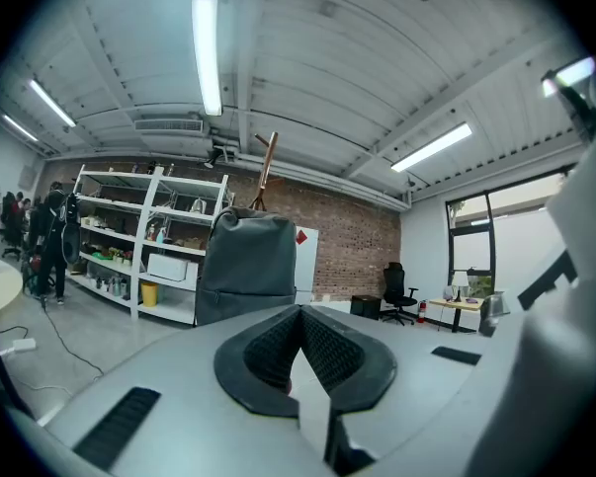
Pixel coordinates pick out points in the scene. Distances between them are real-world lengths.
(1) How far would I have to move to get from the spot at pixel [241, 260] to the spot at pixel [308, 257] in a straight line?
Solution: 1.56 m.
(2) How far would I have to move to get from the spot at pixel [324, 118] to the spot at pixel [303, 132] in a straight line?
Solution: 0.40 m.
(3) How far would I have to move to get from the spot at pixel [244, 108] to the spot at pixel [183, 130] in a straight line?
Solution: 0.97 m.
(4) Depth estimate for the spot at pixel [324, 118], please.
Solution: 1.56 m.
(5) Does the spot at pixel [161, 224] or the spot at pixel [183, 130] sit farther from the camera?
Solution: The spot at pixel [161, 224].
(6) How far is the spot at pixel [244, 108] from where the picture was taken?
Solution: 1.32 m.
